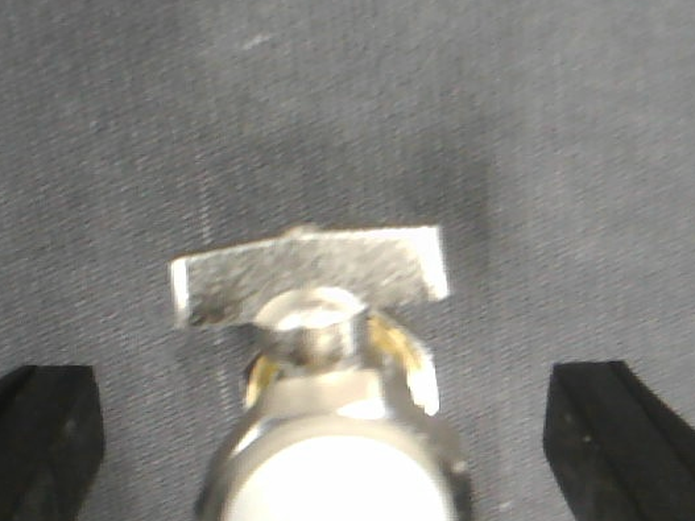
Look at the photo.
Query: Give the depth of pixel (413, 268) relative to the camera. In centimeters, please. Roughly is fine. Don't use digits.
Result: Twelve centimetres
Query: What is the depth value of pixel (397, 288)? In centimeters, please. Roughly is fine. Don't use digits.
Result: Twelve centimetres
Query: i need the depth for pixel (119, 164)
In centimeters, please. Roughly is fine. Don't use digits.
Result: Fifteen centimetres
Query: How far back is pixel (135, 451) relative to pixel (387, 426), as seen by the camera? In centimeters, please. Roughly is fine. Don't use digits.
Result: Seven centimetres
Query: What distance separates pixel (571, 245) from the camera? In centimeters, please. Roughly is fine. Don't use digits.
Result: Sixteen centimetres
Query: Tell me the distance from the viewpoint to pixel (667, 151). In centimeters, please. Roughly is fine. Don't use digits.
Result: Fifteen centimetres
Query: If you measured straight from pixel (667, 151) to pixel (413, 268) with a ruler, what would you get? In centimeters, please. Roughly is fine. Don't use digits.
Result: Eight centimetres
